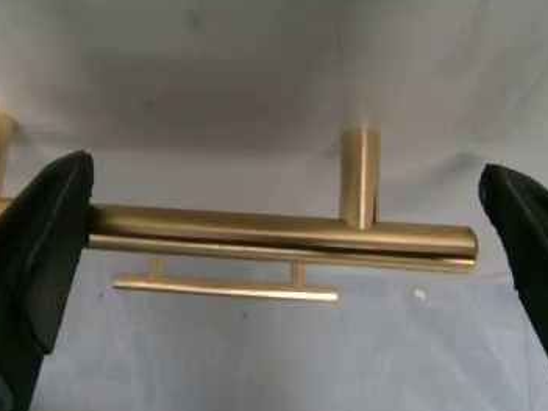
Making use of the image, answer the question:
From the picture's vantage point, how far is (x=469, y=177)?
0.20 meters

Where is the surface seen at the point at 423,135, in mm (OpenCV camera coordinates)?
(50, -24, 172)

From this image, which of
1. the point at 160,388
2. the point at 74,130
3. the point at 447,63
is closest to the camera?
the point at 447,63

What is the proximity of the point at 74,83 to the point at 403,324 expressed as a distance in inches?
17.28

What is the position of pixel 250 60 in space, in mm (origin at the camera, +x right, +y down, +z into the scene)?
(-6, -39, 133)

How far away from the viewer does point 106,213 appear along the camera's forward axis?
5.91 inches

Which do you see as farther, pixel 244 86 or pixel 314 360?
pixel 314 360

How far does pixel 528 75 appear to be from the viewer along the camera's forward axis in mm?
136

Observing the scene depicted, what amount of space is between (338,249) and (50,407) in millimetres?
461

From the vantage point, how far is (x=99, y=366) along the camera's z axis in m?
0.50

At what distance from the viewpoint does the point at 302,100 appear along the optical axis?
0.502 ft

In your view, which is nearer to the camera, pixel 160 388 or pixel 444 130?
pixel 444 130

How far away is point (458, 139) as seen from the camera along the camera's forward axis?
0.17 meters

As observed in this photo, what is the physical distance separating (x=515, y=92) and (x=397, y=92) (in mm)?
33

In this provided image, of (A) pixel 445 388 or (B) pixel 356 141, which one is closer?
(B) pixel 356 141

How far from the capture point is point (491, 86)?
0.14 metres

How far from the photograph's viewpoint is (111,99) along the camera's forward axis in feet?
0.51

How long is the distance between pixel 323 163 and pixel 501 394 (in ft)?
1.39

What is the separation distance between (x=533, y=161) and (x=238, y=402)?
1.314 ft

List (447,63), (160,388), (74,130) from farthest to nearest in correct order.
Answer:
(160,388) → (74,130) → (447,63)

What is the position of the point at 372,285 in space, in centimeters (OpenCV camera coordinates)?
(9.8, 8.0, 51.8)

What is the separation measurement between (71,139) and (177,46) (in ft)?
0.26

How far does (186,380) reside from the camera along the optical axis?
503 millimetres
